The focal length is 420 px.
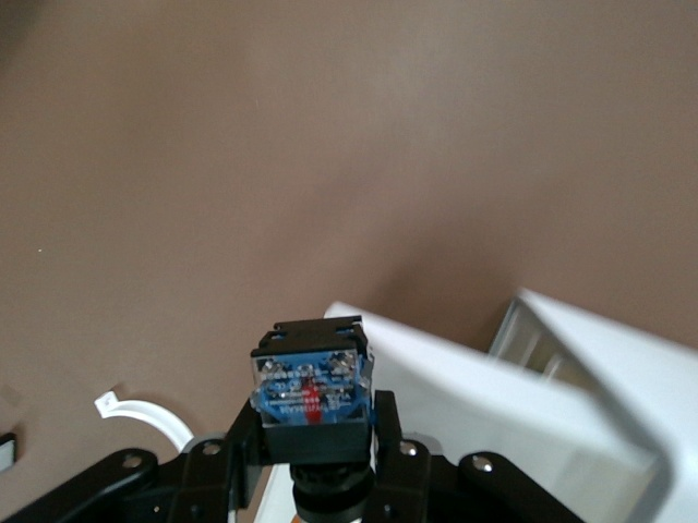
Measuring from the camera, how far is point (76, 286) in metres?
0.51

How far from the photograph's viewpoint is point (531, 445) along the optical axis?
212 mm

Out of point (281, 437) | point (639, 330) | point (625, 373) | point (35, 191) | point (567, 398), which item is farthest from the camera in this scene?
point (35, 191)

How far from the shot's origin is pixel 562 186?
16.45 inches

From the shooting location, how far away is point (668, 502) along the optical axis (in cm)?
19.2

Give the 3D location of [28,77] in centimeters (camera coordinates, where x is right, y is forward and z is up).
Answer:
(-35.4, 45.9, 20.4)

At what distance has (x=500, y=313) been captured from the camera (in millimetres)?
454

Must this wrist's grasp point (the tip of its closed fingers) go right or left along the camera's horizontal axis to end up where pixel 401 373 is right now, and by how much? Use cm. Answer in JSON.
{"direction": "right", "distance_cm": 3.7}

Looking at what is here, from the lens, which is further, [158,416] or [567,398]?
[158,416]

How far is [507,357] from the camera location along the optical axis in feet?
1.33

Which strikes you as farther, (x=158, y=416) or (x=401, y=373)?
(x=158, y=416)

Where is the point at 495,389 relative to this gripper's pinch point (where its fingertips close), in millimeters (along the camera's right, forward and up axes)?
(88, 62, -8)

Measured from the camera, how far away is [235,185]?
1.502ft

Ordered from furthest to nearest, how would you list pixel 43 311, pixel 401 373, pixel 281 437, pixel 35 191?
pixel 43 311 → pixel 35 191 → pixel 401 373 → pixel 281 437

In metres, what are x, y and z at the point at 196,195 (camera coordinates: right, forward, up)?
(-0.171, 0.466, 0.075)

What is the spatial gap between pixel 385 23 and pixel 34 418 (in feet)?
2.16

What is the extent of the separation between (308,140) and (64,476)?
0.57 meters

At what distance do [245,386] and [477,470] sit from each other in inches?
17.59

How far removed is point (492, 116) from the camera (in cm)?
41.2

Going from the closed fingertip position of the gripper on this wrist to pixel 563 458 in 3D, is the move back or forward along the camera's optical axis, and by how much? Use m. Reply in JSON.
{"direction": "forward", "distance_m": 0.047}

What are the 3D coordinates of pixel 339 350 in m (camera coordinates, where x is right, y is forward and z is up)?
(-0.004, 0.134, -0.028)

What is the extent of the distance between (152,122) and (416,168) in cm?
28.8

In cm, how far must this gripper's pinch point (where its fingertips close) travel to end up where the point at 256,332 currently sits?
34.5

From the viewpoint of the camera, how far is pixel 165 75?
0.44 meters

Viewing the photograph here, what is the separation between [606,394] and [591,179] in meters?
0.25

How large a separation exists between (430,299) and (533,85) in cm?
23.5
